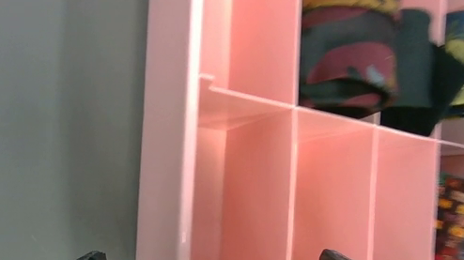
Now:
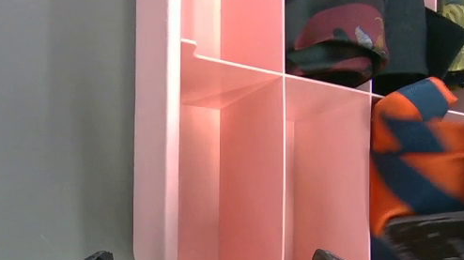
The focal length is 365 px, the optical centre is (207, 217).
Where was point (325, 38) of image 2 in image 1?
[338, 76]
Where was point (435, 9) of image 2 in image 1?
[441, 44]
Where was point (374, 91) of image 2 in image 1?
[381, 123]
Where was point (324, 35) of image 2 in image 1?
[338, 72]
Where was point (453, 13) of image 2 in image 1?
[458, 48]
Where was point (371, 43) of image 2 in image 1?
[381, 82]
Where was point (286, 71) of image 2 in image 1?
[299, 104]
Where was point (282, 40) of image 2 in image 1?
[295, 73]
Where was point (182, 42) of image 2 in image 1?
[201, 78]
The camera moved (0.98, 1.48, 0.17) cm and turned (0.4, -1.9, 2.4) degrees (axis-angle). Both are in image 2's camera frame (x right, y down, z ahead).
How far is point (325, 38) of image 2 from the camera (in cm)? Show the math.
In image 1: (338, 76)
Lens distortion: small
With the camera's turn undone = (338, 76) rotated by (-0.4, 1.9, -2.4) degrees = (345, 72)
Parallax in y = 72 − 38 = 34 px
Pixels from centre = 72 − 217 = -145 px
Depth = (focal length × move down − pixels from centre × move ahead) ÷ parallax = (365 × 1.48 − (-145) × 0.17) ÷ 34 = (540.2 − (-24.65)) ÷ 34 = 564.85 ÷ 34 = 16.6 cm
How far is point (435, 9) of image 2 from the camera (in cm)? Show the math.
In image 1: (441, 44)
Lens distortion: too large to triangulate
Depth ≈ 22.4 cm
